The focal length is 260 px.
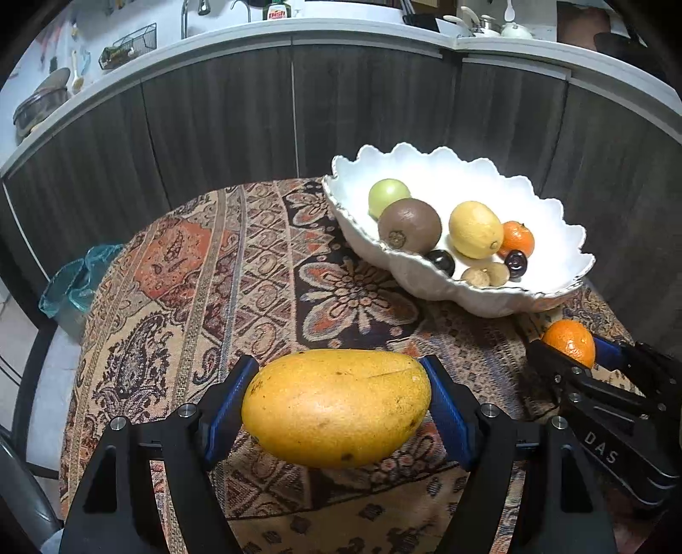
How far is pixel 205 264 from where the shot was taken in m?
0.236

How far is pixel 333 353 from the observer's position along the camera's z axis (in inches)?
3.88

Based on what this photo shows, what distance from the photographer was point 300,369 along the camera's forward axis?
0.292ft

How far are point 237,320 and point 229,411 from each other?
12.0 cm

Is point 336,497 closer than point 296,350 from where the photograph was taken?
Yes

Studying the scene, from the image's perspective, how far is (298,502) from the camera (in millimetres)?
104

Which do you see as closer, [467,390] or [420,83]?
[467,390]

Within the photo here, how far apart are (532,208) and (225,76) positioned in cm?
67.9

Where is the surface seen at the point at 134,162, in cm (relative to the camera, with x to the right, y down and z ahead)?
(-57.4, -35.7, 50.6)

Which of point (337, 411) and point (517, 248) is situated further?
point (517, 248)

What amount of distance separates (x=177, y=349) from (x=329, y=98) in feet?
2.100

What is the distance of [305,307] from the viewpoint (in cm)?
20.1

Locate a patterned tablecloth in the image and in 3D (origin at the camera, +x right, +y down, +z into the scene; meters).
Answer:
[239,272], at (-0.090, -0.015, 0.227)

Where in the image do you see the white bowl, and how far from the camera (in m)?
[550, 204], 0.231 m

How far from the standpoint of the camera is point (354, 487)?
0.112m

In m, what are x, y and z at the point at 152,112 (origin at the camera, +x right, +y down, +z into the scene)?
(-0.479, -0.455, 0.429)

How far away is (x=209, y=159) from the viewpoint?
577mm

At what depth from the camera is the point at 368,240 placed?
170mm

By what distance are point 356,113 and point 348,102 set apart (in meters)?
0.039
